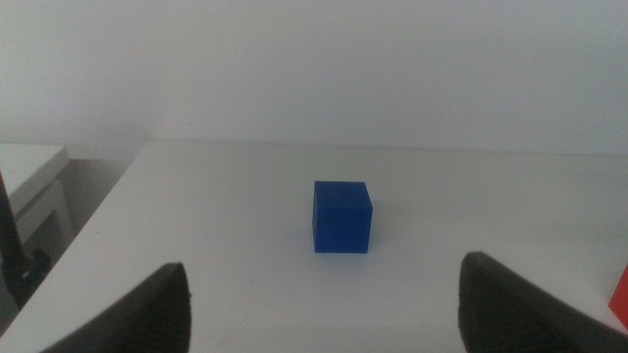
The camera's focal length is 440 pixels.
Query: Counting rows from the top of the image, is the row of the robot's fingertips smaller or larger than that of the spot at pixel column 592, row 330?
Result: Smaller.
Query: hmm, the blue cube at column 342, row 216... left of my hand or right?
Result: Right.
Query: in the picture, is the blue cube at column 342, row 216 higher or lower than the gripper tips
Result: Higher.
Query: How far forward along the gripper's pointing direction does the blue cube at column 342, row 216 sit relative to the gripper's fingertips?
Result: 251 mm.
